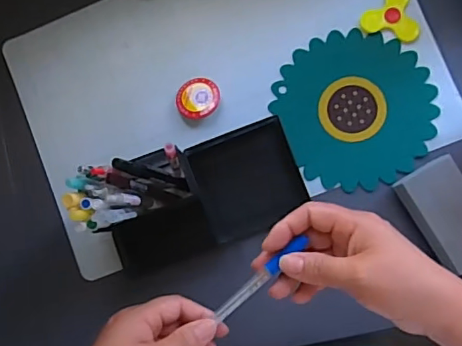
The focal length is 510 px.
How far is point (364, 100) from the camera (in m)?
0.55
